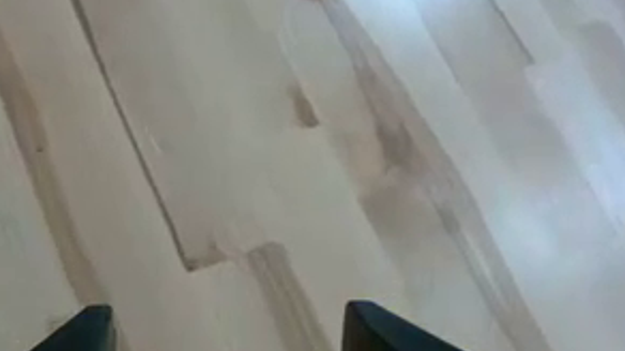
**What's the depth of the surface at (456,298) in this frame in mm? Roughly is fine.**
314 mm

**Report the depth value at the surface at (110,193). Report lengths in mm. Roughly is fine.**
262 mm

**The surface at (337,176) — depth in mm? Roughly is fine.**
314 mm

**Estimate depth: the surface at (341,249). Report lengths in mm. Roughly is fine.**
298 mm

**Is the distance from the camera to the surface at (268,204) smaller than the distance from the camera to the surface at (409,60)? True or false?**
True

